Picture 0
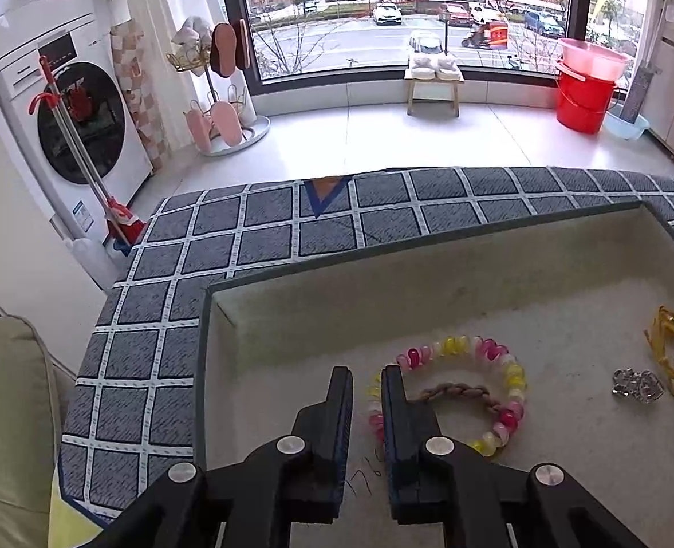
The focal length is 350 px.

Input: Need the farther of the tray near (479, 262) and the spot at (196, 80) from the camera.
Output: the spot at (196, 80)
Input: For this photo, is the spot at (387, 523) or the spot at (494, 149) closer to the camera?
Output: the spot at (387, 523)
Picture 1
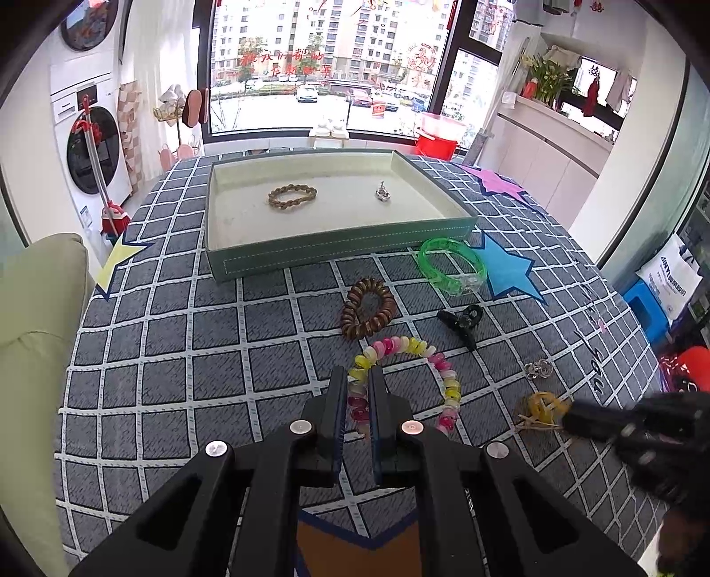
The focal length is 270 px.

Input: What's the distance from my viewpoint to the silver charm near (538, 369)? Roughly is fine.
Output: ~205 mm
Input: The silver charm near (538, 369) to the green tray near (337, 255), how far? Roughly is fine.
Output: ~216 mm
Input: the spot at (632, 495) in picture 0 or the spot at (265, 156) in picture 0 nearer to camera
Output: the spot at (632, 495) in picture 0
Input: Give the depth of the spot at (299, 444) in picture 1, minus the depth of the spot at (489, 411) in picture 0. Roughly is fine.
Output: -62 mm
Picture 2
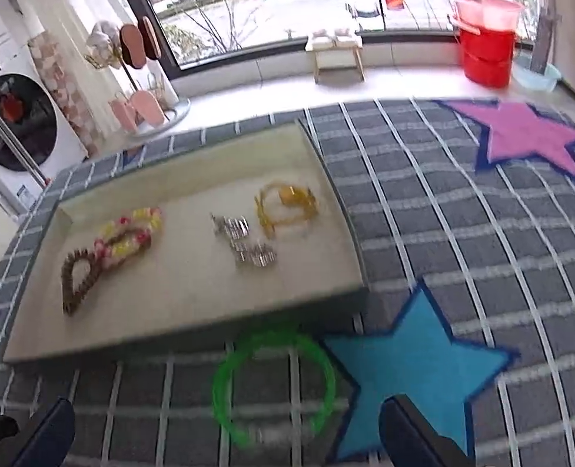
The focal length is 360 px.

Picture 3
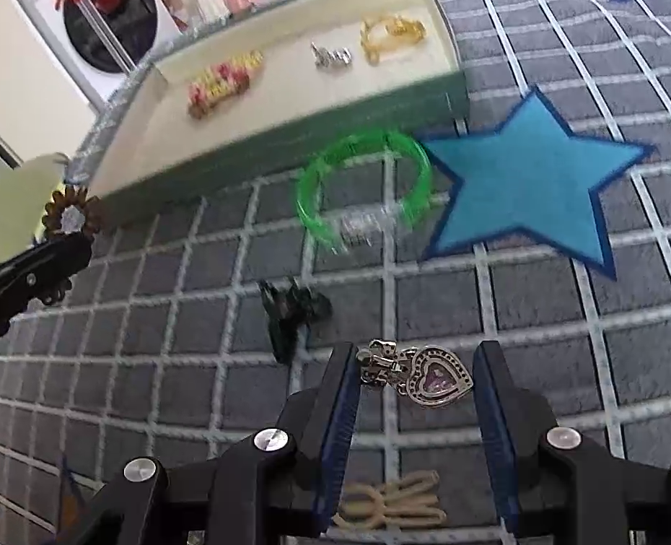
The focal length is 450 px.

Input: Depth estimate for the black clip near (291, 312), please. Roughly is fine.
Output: ~200 mm
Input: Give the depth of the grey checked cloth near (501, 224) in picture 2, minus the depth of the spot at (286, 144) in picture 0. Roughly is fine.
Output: -1251 mm
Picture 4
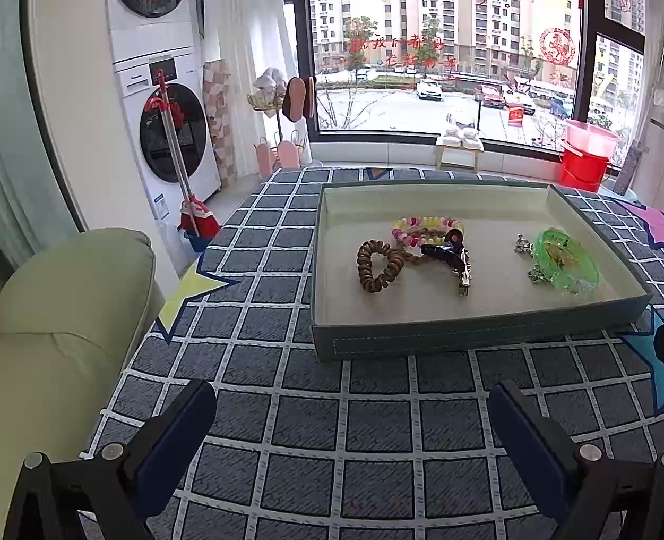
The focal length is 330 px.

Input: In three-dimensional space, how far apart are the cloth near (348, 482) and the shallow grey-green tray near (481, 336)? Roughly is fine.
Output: ~126 mm
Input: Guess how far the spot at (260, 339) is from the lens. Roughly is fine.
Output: ~234 mm
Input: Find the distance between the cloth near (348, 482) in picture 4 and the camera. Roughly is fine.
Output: ~148 mm
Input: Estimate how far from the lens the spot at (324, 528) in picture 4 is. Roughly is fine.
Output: ~128 mm
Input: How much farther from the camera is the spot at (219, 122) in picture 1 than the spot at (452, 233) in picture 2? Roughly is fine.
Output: 1257 mm
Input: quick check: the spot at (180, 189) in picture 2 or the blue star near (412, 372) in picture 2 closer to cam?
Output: the blue star near (412, 372) in picture 2
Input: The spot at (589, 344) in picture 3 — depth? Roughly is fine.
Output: ~155 mm
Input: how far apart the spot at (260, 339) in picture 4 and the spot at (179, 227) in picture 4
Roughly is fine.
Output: ~1391 mm
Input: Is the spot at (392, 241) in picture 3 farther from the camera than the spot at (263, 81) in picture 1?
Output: no
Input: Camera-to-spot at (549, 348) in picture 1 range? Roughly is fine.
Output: ~225 mm
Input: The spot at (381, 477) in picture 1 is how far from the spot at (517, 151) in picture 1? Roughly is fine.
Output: ~2218 mm
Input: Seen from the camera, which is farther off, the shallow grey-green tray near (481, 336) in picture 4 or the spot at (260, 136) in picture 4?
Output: the spot at (260, 136) in picture 4
